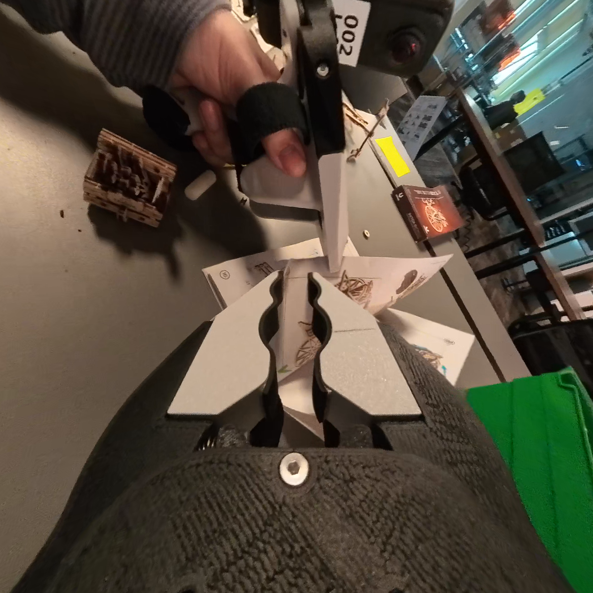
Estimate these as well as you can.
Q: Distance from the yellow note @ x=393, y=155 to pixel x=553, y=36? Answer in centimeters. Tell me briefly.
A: The actual distance between pixel x=553, y=36 and the yellow note @ x=393, y=155 is close to 653.4 centimeters.
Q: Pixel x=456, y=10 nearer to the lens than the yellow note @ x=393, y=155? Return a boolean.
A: False
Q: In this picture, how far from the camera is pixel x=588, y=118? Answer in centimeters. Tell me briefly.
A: Pixel x=588, y=118 sits 392.0 centimeters from the camera.
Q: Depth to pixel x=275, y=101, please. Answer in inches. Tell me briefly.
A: Relative to the camera, pixel x=275, y=101 sits at a depth of 4.8 inches.
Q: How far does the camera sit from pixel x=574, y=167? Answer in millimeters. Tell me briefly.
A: The z-distance from the camera to pixel x=574, y=167 is 4181 millimeters.
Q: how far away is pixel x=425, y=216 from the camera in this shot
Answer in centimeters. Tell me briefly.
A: Pixel x=425, y=216 sits 40.1 centimeters from the camera.
